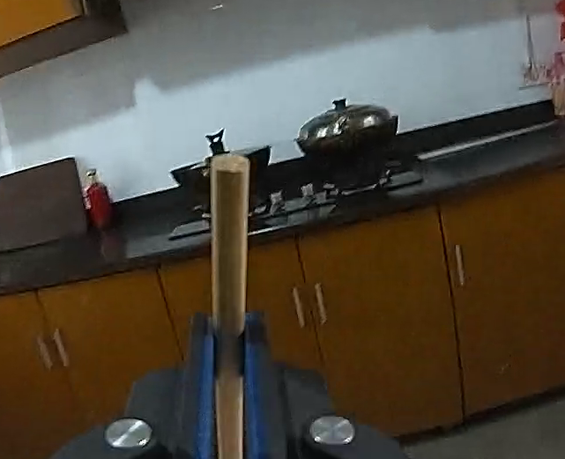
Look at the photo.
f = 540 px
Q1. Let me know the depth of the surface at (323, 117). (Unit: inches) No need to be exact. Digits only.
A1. 63

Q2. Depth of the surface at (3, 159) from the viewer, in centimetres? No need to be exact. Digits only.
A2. 199

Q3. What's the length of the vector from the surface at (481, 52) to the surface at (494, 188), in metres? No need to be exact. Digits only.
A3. 0.73

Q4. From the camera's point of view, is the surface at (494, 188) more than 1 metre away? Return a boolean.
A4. true

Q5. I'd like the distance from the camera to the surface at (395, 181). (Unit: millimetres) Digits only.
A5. 1528

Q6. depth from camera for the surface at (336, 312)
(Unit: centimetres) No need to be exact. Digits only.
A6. 145

